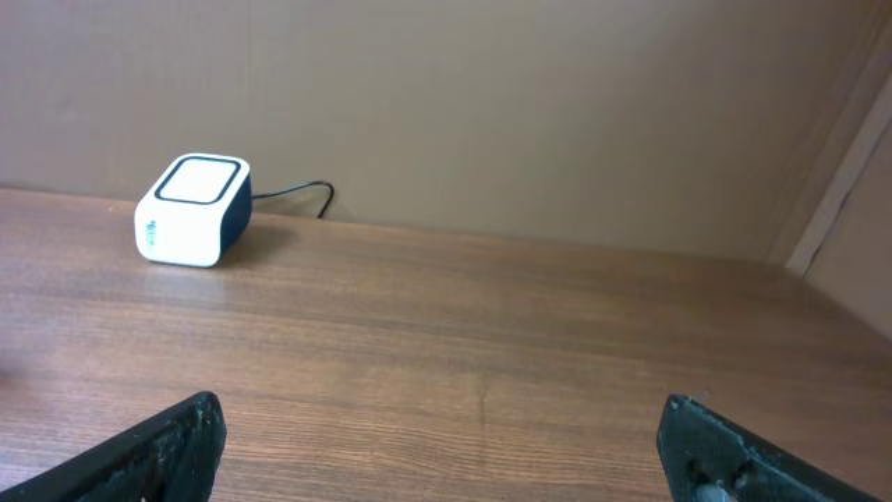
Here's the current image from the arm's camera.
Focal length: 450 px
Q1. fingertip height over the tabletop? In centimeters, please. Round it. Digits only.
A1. 19

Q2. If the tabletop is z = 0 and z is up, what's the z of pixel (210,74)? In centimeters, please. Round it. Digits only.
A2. 17

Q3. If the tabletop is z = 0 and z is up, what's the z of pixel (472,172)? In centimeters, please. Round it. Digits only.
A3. 9

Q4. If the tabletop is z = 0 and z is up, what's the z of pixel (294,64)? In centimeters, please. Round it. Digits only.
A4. 20

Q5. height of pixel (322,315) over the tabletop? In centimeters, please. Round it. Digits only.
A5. 0

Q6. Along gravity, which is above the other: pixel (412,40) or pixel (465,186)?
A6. pixel (412,40)

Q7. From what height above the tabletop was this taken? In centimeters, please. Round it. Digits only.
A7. 26

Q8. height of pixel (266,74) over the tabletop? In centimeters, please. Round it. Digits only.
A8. 18

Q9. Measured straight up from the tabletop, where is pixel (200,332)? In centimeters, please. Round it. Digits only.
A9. 0

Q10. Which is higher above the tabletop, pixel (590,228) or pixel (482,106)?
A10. pixel (482,106)

